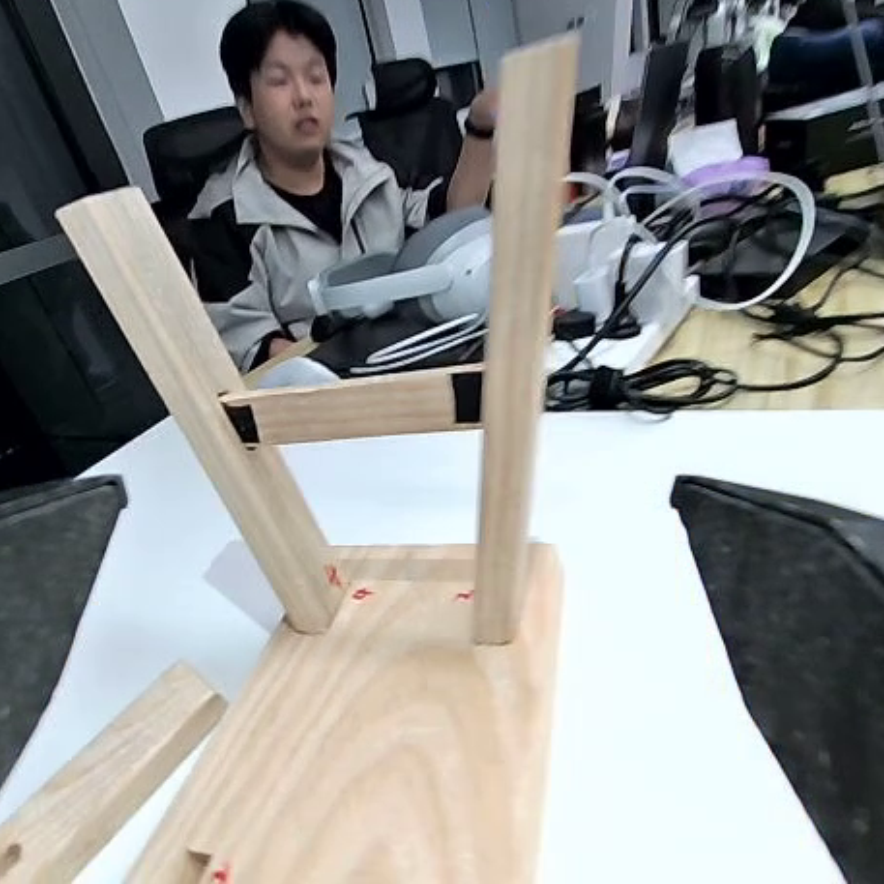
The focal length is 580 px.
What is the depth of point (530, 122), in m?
0.168
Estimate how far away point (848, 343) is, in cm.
45.9
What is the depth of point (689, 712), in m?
0.231
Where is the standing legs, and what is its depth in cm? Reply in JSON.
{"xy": [511, 343], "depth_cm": 19.6}
